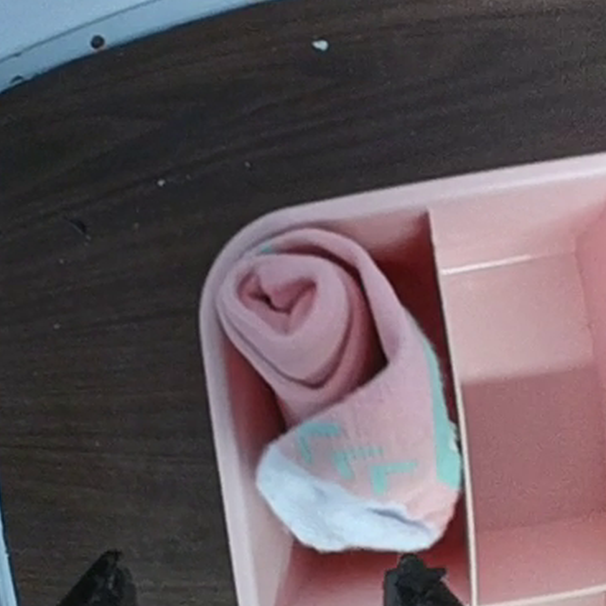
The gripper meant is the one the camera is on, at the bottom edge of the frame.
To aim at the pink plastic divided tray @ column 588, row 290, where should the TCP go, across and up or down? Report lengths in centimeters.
12.3cm right and 1.4cm up
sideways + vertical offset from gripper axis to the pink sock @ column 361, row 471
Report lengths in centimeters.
2.3cm right and 0.1cm up
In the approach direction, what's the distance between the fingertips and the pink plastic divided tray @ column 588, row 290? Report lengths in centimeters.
10.4cm
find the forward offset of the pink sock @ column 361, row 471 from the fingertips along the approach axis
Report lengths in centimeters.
2.9cm
